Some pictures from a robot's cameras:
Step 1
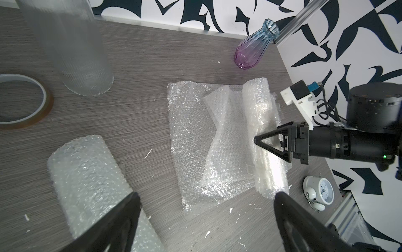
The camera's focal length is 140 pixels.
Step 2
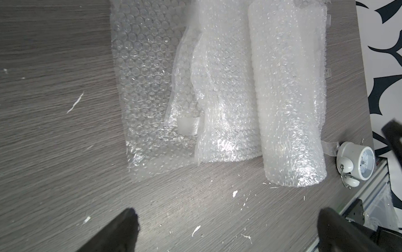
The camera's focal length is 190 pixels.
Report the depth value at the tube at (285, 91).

Around 25.2 cm.

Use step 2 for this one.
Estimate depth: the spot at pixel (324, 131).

Estimated at 41.1 cm.

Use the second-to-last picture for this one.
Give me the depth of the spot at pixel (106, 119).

The camera is 29.5 cm from the spot at pixel (106, 119).

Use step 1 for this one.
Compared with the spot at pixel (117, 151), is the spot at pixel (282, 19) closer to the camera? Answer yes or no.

No

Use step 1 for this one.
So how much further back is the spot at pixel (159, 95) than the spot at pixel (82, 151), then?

15.2 cm farther.

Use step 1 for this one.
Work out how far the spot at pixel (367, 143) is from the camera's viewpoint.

Its depth is about 22.7 cm.

